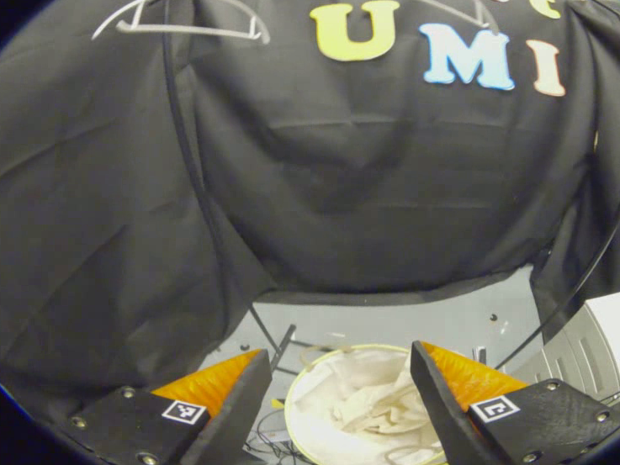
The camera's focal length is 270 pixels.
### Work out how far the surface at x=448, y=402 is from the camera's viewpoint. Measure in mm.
76 millimeters.

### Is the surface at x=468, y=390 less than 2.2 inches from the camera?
No.

